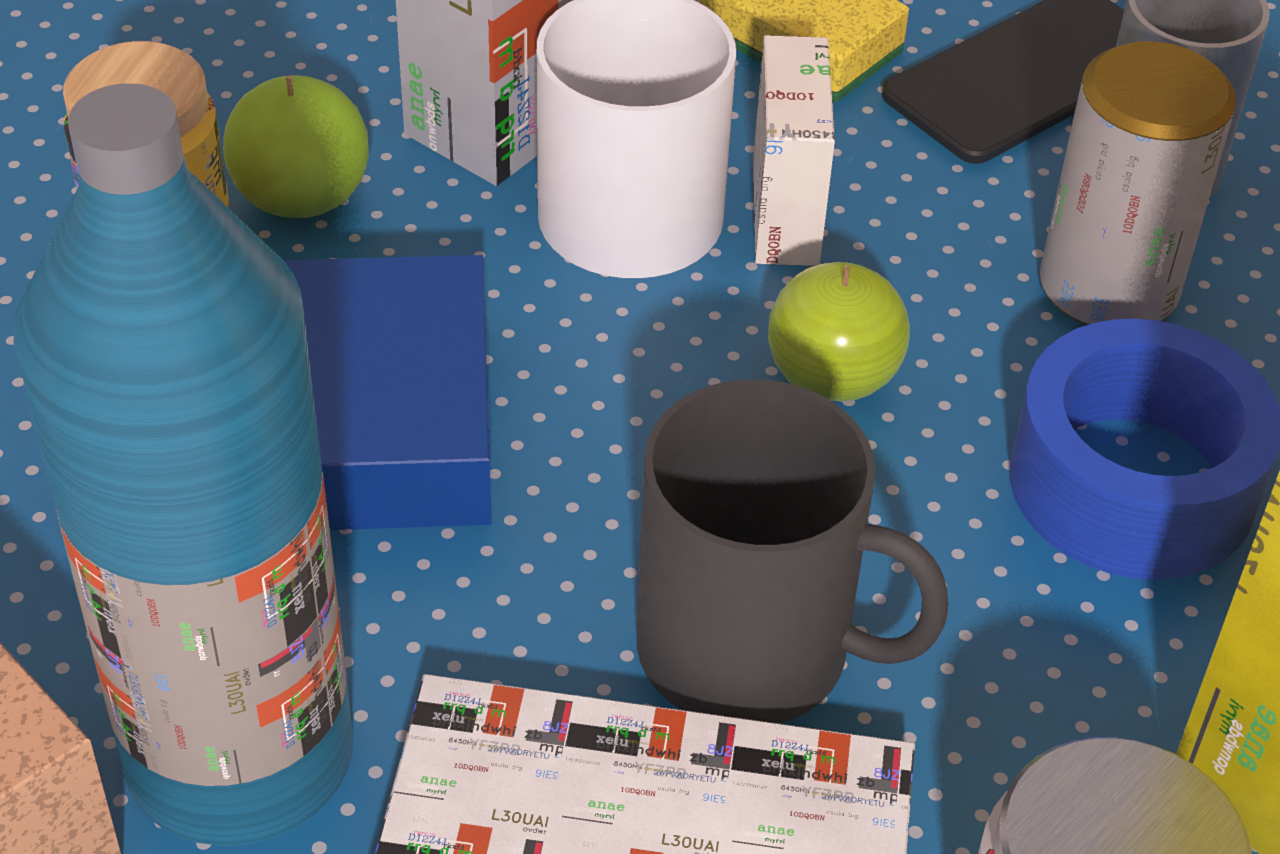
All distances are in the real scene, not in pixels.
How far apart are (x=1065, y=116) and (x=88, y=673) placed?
56.2 centimetres

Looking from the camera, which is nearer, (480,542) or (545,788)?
(545,788)

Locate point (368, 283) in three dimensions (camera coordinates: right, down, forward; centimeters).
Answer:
(-11.9, -6.3, 96.3)

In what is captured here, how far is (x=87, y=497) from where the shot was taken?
0.681 meters

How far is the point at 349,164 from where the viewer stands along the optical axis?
1.023 m

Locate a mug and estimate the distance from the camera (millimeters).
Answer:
(763, 598), 800 millimeters

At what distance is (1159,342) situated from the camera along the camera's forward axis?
944mm

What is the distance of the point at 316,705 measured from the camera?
78.6 cm

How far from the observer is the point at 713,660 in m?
0.831

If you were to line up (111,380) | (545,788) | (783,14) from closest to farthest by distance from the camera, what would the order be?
(111,380), (545,788), (783,14)

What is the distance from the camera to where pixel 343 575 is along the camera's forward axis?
906 millimetres

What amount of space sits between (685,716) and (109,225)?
1.033 ft

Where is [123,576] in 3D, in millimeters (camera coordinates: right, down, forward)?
(-166, 48, 704)

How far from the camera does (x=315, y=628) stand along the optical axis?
29.93 inches

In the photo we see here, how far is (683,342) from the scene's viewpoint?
3.292 ft

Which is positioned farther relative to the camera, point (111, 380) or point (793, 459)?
point (793, 459)

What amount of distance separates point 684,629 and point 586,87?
329 mm

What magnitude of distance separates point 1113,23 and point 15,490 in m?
0.615
